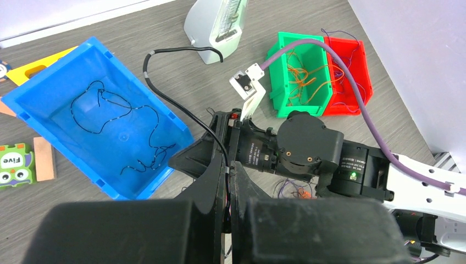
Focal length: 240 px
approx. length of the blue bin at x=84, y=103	242mm
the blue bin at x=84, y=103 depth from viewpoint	444mm
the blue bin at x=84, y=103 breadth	150mm
